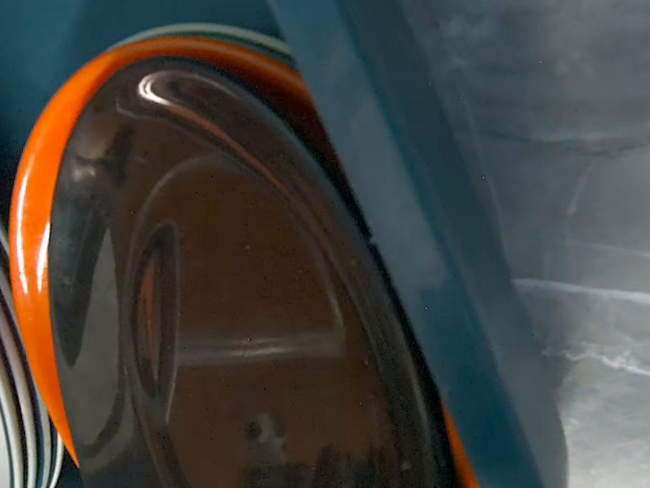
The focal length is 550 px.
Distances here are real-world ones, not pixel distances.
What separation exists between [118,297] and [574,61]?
11.7 cm

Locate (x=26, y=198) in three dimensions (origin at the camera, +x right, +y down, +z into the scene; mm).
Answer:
(-81, -11, 157)

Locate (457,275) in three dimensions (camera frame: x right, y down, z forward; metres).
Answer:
(0.015, 0.003, 0.062)

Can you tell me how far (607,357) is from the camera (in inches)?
4.95

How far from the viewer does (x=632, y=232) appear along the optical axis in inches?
4.55

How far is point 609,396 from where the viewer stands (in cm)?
12.8

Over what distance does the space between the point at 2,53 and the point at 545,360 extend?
194 mm

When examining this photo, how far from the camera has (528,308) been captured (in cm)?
13.2

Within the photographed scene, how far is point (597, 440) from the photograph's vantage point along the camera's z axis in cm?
13.2

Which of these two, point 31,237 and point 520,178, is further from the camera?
point 31,237

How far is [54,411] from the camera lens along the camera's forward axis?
0.174m

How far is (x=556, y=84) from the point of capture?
0.379ft

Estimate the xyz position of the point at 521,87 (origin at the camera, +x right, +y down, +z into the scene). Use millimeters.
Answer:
(44, -33, 119)

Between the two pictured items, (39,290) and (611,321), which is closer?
(611,321)

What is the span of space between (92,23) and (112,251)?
0.244ft

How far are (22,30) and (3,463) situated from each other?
0.138 m

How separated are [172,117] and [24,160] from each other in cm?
6.3

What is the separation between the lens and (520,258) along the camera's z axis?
13.0 cm

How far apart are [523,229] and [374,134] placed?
78 mm

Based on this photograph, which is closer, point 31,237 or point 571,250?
point 571,250

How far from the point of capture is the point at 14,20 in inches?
7.31
